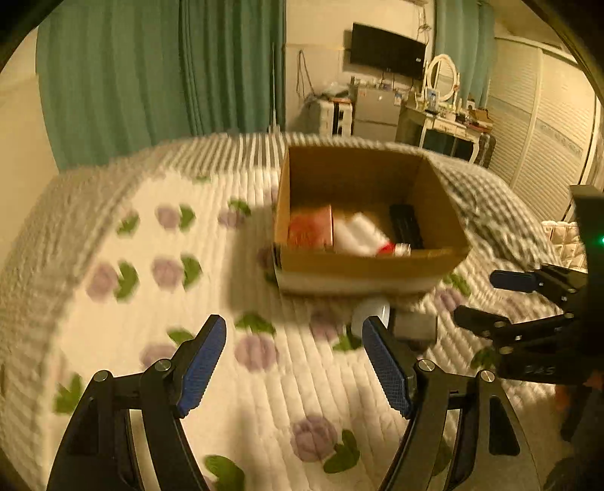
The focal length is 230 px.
**Question:** Which is nearer in depth, the floral quilt seen at x=159, y=287 or the point seen at x=310, y=229?
**Answer:** The floral quilt is closer.

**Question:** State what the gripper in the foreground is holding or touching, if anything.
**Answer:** The foreground gripper is open and isn't holding anything.

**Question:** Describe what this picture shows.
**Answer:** A black two-fingered gripper faces an open cardboard box on a flower-patterned bed in a bedroom, with another black gripper at the right and furniture in the background.

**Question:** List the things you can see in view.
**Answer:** In view are an open cardboard box with several items inside, a floral bedcover, green curtains, a wall-mounted screen, a small fridge, a dressing table with an oval mirror, and black gripper parts.

